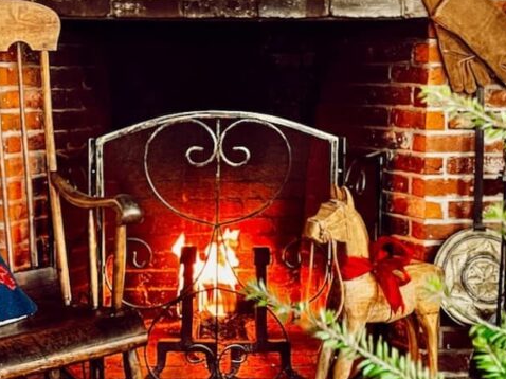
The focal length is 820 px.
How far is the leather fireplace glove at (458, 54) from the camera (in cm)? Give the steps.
Endpoints: (432, 20), (477, 93)
True size ≈ 26.4 cm
Size in the image = √((477 - 432)² + (93 - 20)²) = 86 px
Depth = focal length · true size / size in the image = 820 · 26.4 / 86 = 251.7 cm
